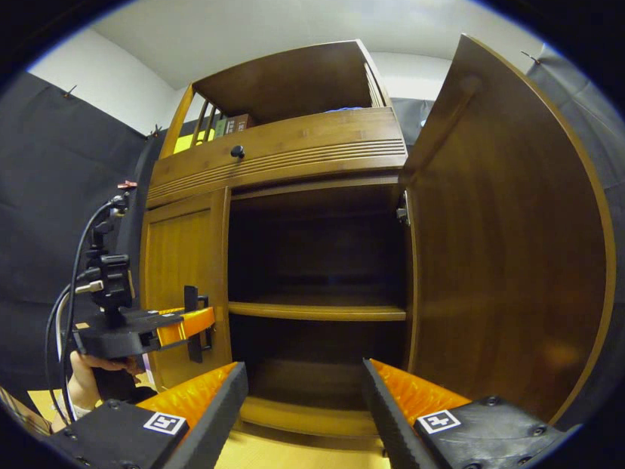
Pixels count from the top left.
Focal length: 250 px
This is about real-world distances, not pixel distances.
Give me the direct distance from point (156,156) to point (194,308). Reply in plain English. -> A straight line from point (156,156) to point (194,308) would be 121.6 centimetres long.
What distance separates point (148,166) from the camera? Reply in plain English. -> Looking through the camera, point (148,166) is about 106.0 centimetres away.
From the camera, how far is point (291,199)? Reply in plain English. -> In camera coordinates, point (291,199) has a depth of 44.8 centimetres.
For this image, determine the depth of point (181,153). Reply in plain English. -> Point (181,153) appears at a camera distance of 48.1 centimetres.
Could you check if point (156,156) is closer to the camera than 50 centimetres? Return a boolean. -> false
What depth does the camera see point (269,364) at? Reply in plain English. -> The estimated depth of point (269,364) from the camera is 66.4 centimetres.
